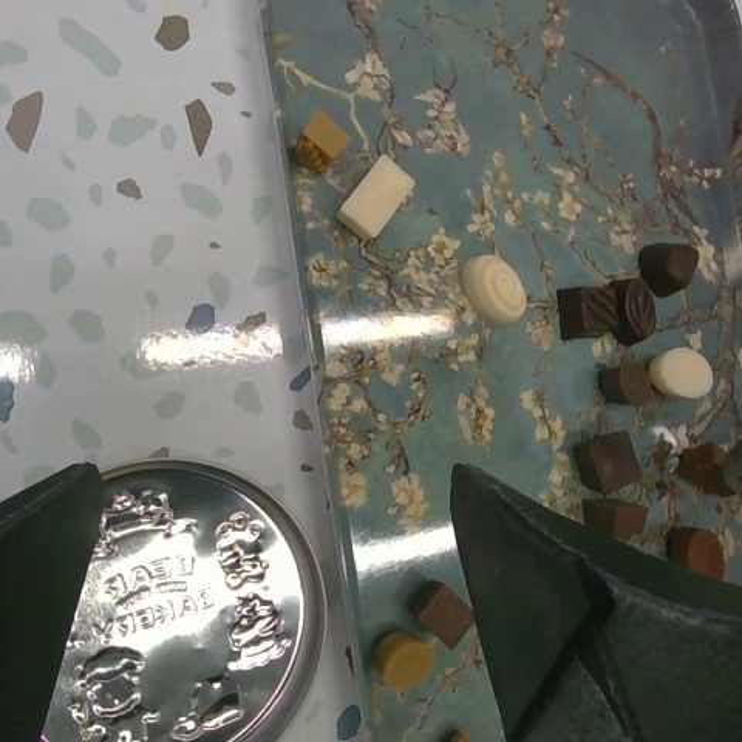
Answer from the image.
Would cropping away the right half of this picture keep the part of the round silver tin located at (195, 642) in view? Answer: Yes.
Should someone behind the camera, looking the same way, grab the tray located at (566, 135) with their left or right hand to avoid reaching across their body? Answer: Right.
